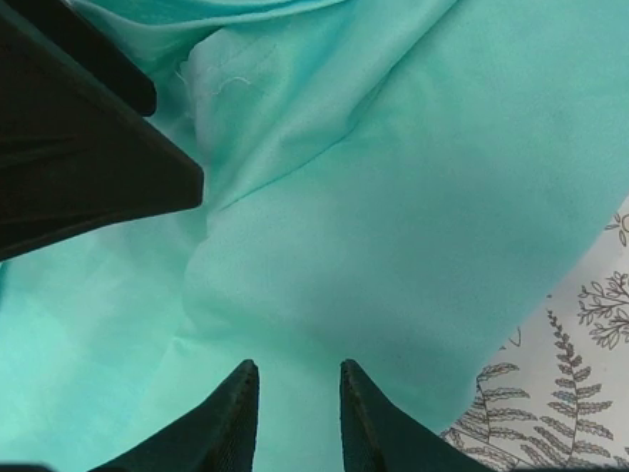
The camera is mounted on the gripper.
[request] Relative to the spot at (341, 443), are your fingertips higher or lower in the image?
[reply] The fingertips are higher in the image.
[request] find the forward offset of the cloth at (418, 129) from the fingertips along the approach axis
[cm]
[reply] About 7.6 centimeters, forward only.
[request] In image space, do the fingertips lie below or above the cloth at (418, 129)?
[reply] In the frame, the fingertips are below the cloth at (418, 129).
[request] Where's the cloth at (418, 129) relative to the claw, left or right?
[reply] Easy: right.
